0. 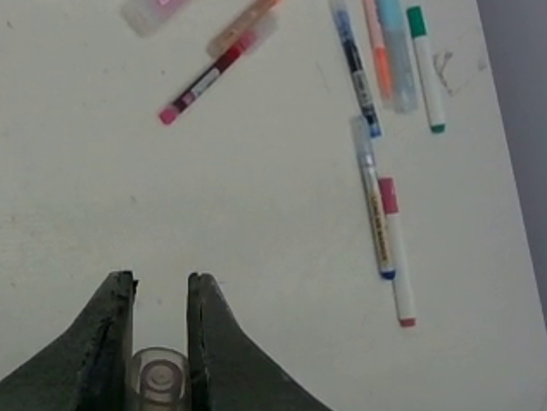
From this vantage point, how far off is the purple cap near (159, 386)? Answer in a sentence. The purple cap near (159, 386) sits about 12.6 centimetres away.
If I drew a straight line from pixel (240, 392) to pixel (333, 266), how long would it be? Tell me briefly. About 44.3 centimetres apart.
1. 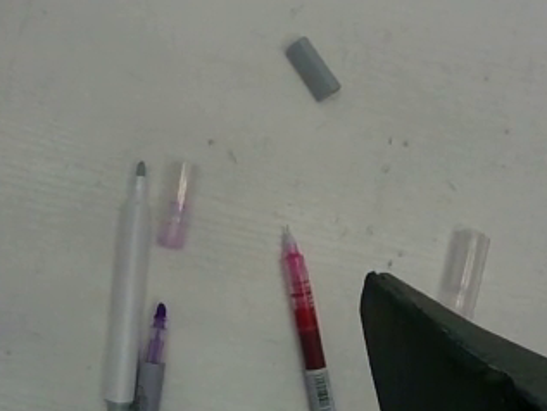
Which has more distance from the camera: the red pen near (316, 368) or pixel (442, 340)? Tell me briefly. The red pen near (316, 368).
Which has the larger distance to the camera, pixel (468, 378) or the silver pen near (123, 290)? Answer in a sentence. The silver pen near (123, 290) is further.
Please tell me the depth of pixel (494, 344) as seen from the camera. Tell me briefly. Looks like 10.8 centimetres.
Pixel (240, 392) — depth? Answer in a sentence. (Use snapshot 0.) Pixel (240, 392) sits about 8.5 centimetres away.
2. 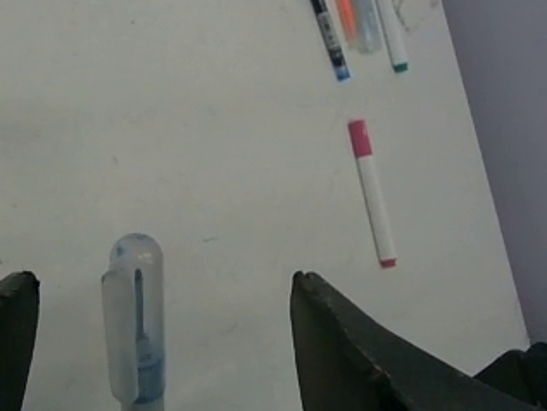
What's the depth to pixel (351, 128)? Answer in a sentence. Pixel (351, 128) sits about 56.1 centimetres away.
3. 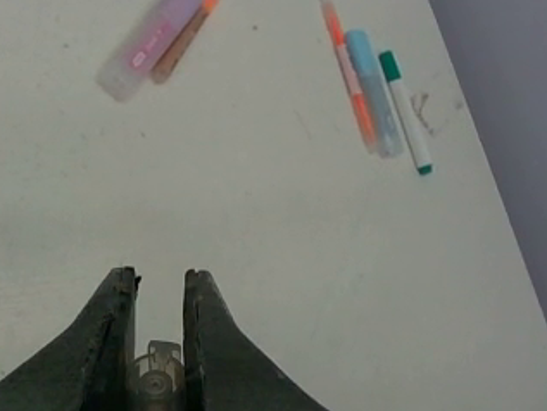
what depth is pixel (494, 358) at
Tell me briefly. Somewhere near 61.4 centimetres.
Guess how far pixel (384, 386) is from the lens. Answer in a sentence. The camera is 51.0 centimetres from pixel (384, 386).
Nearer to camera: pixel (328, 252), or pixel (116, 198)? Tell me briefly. Closer: pixel (116, 198)
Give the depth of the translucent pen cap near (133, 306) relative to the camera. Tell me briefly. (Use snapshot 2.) About 14.9 centimetres from the camera.
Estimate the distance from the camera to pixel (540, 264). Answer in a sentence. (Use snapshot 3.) I'd estimate 74.1 centimetres.
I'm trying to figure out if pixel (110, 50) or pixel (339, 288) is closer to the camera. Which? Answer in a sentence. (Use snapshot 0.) Pixel (110, 50) is in front.
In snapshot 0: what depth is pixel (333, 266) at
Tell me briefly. Estimated at 52.5 centimetres.
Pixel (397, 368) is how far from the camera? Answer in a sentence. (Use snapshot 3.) I'd say 52.5 centimetres.
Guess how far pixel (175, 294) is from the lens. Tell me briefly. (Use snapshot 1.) 30.3 centimetres.
